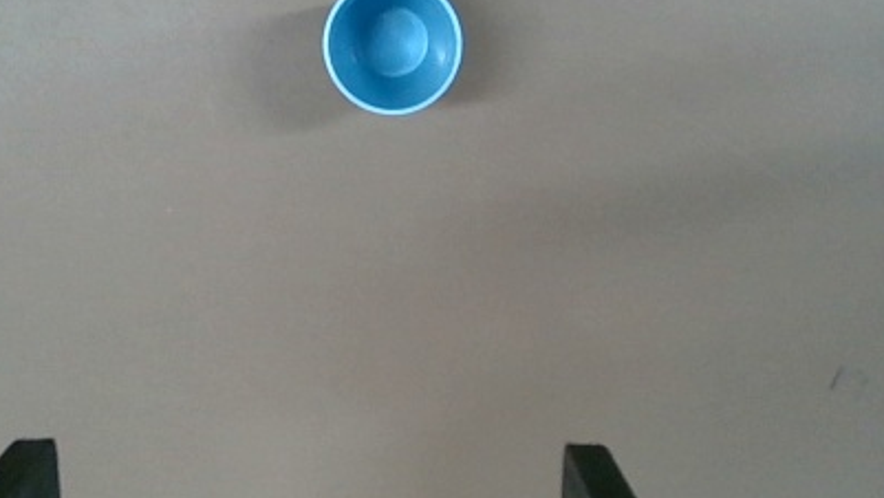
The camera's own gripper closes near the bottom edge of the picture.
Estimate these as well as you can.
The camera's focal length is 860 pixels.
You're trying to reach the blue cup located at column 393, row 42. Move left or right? Right
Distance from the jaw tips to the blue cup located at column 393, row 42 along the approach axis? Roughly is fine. 411 mm
